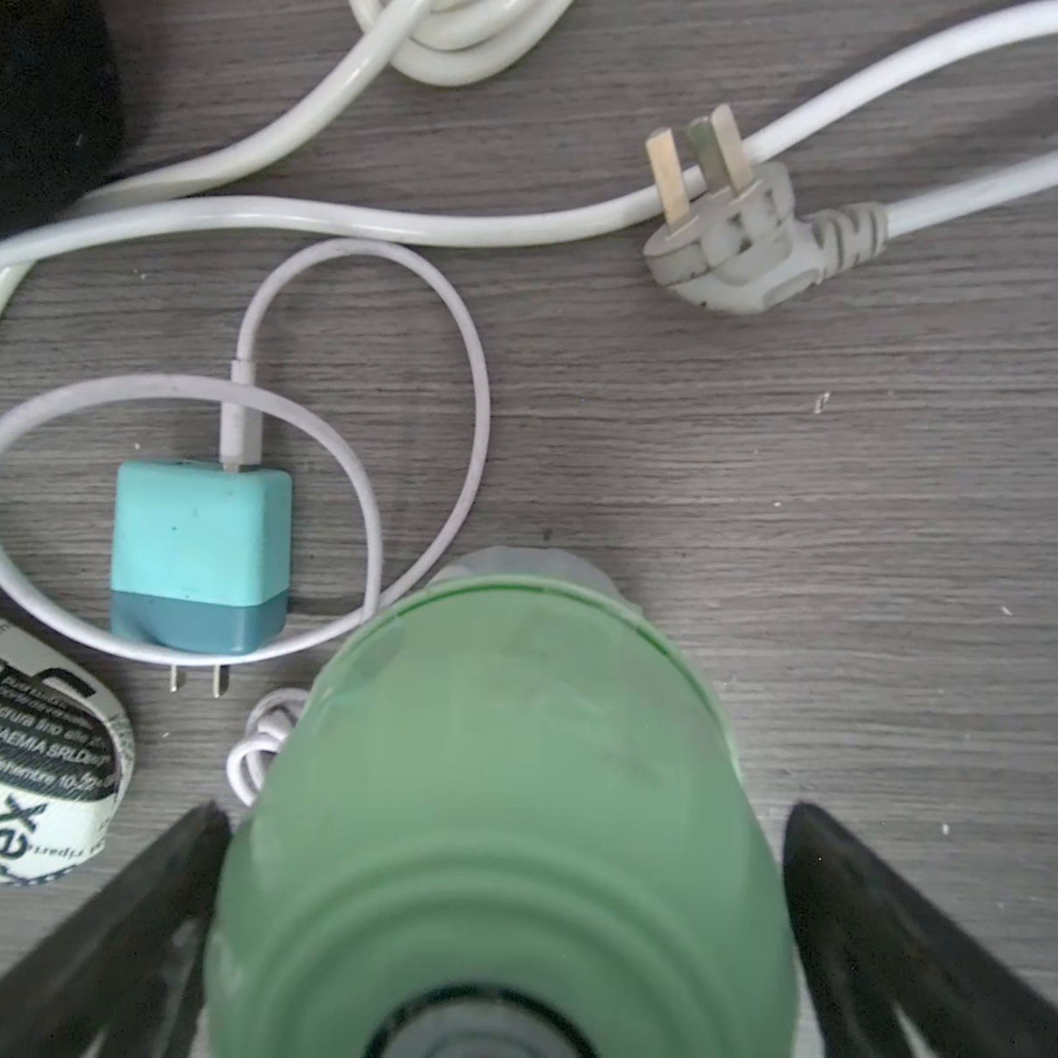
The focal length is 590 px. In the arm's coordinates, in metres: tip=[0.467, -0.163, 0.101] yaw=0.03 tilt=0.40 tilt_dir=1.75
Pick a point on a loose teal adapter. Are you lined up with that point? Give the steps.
Loose teal adapter: at (198, 560)
Spot straight below the gripper: (510, 670)
Offset right in the picture: about -0.078 m
Offset up in the picture: about 0.034 m
Picture right, in the arm's axes = (cos(yaw), sin(yaw)) = (cos(0.03), sin(0.03)) = (1.000, 0.030)
Picture up, in the arm's axes = (-sin(yaw), cos(yaw)) = (-0.030, 1.000)
Move = offset right * picture right + offset up * picture up = -0.078 * (1.000, 0.030) + 0.034 * (-0.030, 1.000) = (-0.079, 0.032) m
Target = tip + move = (0.467, -0.163) + (-0.079, 0.032) = (0.388, -0.131) m
Length of the move = sqrt((-0.079)^2 + 0.032^2) = 0.085 m
Lined up (within 0.02 m)? 0.085 >= 0.02, so no
